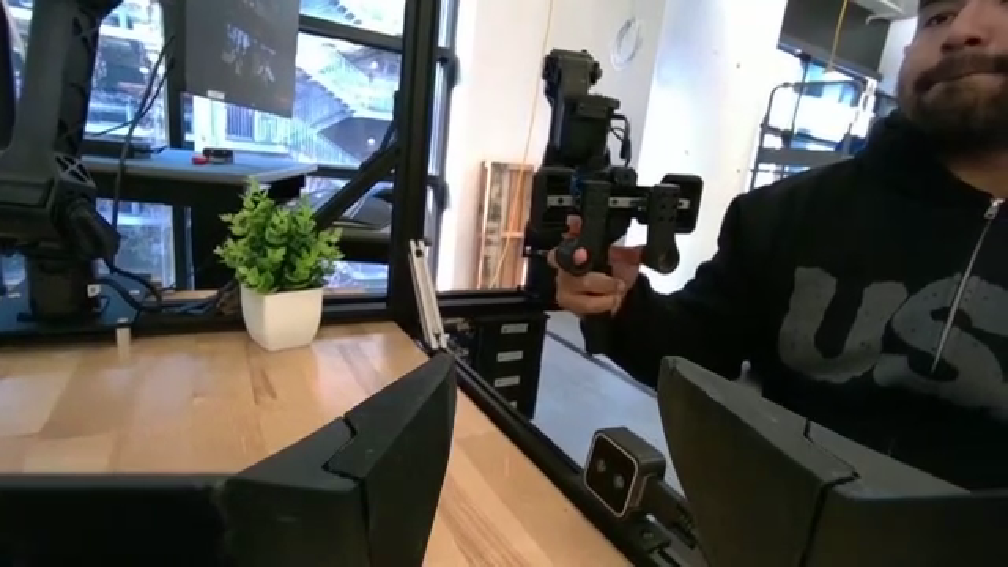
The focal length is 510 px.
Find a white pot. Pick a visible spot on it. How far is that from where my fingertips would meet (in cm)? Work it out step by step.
Where the fingertips would meet: pixel (556, 378), depth ≈ 11.0 cm
White pot: pixel (281, 315), depth ≈ 54.2 cm
Ahead = object depth − fingertip depth = 54.2 − 11.0 = 43.2 cm
Right of the fingertips ≈ -25.3 cm
Down from the fingertips ≈ 1.0 cm
Distance = √(ahead² + right² + down²) = √(43.2² + (-25.3)² + 1.0²) = 50.1 cm
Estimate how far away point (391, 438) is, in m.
0.068
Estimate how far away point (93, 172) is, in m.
0.839
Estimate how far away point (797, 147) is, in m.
3.594
